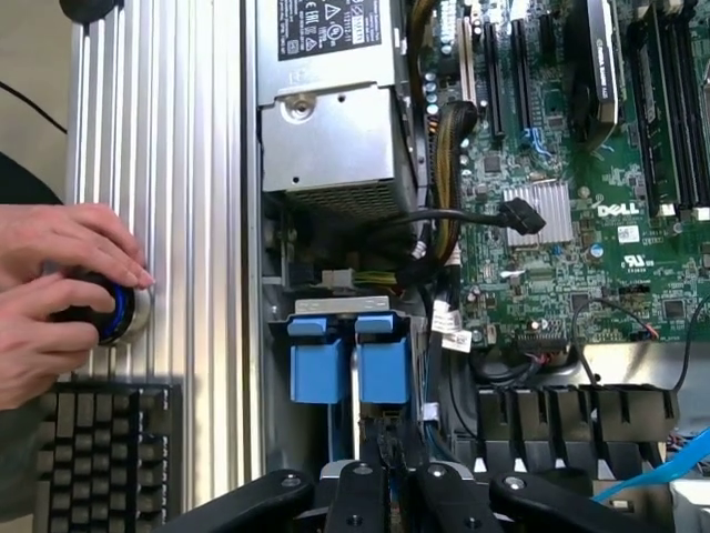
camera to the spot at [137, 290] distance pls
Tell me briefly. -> The depth is 15.3 inches.
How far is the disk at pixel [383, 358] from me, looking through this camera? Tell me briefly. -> Estimated at 7.7 inches.
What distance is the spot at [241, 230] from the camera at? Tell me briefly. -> About 8.0 inches.
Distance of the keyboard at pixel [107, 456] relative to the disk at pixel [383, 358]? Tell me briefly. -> Roughly 11.4 inches in a straight line.
